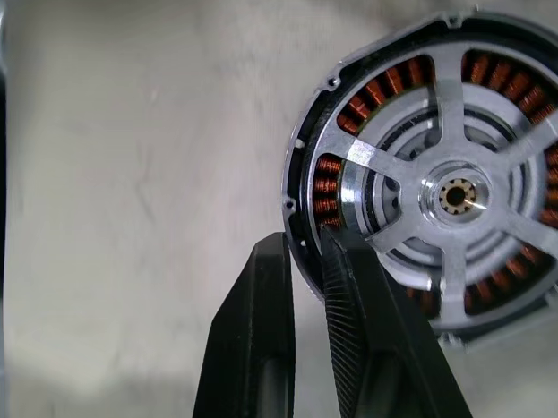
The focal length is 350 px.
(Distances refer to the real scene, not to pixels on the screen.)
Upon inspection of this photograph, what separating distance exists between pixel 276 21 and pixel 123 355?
152 millimetres

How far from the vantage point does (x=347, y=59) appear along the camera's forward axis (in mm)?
109

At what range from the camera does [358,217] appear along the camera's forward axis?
112 millimetres

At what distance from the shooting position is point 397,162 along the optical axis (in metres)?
0.106

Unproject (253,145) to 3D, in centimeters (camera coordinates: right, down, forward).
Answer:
(-1.0, -2.4, 13.5)

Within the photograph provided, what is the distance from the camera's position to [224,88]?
134mm

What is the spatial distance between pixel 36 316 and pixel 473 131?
18.7cm

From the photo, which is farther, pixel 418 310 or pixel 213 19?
pixel 213 19

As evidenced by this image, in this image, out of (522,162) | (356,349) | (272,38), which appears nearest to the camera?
(356,349)

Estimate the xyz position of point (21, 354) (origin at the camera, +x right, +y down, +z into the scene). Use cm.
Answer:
(-11.8, 6.7, 15.7)

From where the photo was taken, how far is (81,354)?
0.509 feet

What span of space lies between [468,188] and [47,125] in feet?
0.519

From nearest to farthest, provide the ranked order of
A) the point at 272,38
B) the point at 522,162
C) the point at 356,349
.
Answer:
the point at 356,349, the point at 522,162, the point at 272,38

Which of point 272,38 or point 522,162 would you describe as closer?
point 522,162

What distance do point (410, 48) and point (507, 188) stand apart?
0.049 metres

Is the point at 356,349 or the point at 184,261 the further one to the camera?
the point at 184,261

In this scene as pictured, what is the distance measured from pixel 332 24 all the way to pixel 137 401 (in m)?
0.176

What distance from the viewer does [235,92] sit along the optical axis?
0.440 ft

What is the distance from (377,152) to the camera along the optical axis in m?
0.106

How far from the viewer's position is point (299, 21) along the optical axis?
0.422ft

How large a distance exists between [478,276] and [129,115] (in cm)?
13.7

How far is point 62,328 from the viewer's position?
6.08 inches

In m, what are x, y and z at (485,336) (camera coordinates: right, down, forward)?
(0.064, 0.039, 0.109)
